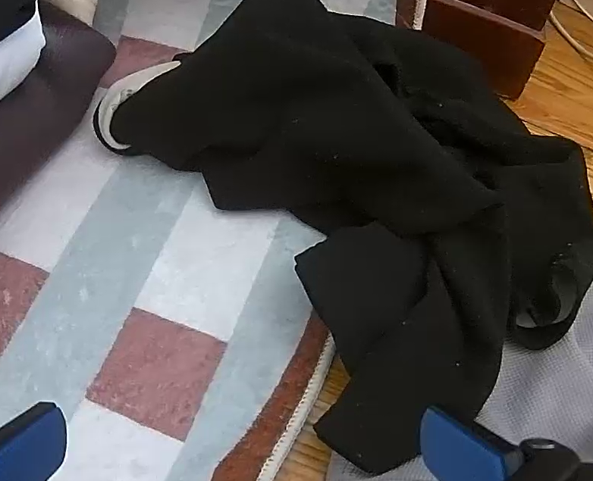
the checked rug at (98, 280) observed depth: 14 in
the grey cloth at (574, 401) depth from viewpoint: 14 in
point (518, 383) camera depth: 14 in
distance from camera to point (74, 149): 17 in
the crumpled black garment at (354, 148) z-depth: 14 in
